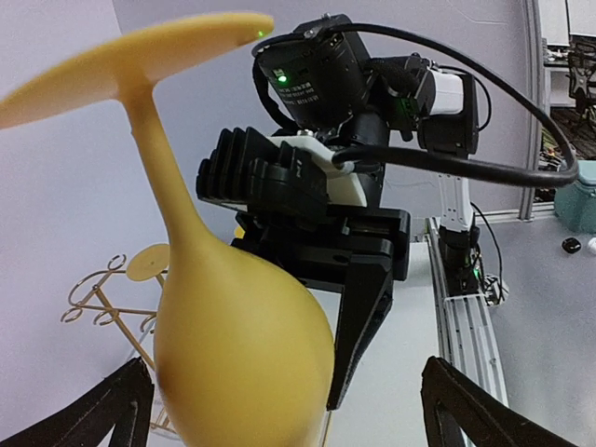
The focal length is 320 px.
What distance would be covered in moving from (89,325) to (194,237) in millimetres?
728

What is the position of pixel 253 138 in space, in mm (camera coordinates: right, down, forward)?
(-12, -27, 104)

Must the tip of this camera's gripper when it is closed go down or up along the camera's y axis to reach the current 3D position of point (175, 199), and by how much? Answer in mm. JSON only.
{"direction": "up", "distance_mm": 58}

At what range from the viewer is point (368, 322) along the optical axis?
0.147 m

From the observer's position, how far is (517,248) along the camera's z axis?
0.670m

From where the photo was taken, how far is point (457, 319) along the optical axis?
0.563m

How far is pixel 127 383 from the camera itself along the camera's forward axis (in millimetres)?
77

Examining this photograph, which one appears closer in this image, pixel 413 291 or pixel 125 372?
pixel 125 372

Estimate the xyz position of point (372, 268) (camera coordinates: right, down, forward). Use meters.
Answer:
(0.040, 0.024, 0.146)

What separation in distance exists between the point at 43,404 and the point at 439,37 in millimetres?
1179

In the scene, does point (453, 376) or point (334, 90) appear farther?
point (334, 90)

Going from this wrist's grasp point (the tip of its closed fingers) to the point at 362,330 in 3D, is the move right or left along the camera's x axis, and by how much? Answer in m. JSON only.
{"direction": "right", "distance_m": 0.035}

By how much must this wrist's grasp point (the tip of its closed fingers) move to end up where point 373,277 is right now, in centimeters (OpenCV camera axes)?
(4.0, -2.5, 5.2)

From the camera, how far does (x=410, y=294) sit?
672 millimetres

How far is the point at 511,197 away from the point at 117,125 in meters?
1.113

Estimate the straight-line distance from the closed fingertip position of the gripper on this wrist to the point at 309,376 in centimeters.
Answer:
0.8

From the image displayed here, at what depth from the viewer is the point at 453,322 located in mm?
562

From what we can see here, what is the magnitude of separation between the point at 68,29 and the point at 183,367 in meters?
0.856

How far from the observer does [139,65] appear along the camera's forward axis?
5.8 centimetres

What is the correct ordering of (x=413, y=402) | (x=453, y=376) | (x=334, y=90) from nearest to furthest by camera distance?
(x=453, y=376) < (x=334, y=90) < (x=413, y=402)

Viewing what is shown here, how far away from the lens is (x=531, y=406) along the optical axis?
358 mm

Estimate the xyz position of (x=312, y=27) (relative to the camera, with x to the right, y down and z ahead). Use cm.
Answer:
(1.4, -12.1, 17.6)

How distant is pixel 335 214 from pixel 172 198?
100 mm

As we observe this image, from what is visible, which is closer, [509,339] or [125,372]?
[125,372]

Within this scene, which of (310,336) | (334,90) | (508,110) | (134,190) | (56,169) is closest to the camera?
(310,336)

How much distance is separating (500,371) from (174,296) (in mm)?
593

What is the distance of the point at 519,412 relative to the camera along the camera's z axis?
1.180ft
